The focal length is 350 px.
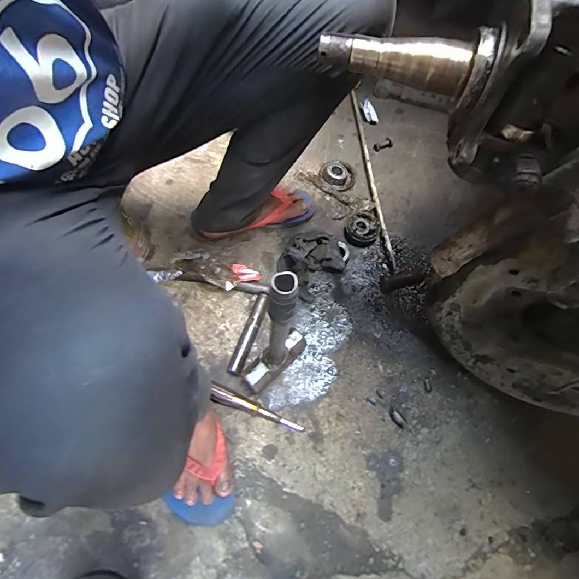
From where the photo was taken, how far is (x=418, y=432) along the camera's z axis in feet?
2.005

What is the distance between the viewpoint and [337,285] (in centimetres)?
72.4

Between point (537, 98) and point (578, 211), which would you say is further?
point (578, 211)

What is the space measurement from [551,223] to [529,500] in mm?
471

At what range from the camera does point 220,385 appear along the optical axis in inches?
24.37

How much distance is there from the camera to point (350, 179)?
828 mm

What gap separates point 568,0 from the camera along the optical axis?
25.0 centimetres

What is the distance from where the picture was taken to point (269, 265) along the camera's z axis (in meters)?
0.739

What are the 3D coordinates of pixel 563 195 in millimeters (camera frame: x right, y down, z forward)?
(285, -98, 366)

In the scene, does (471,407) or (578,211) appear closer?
(578,211)

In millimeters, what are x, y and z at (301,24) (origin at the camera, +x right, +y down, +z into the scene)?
(13, -295, 391)

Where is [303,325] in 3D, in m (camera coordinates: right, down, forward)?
(0.027, 0.070, 0.686)

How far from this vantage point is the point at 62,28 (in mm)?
260

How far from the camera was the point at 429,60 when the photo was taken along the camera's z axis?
0.309m

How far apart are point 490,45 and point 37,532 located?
83.3 cm

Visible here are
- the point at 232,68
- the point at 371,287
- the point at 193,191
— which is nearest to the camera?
the point at 232,68

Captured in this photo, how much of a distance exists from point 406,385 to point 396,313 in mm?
141

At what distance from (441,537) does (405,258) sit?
497mm

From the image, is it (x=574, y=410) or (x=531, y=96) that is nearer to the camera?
(x=531, y=96)

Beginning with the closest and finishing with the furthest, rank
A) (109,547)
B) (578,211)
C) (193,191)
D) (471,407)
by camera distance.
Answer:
1. (578,211)
2. (109,547)
3. (471,407)
4. (193,191)

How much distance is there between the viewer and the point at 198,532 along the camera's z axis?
0.540 metres

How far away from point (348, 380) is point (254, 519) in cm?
27.0

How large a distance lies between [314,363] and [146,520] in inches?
14.36
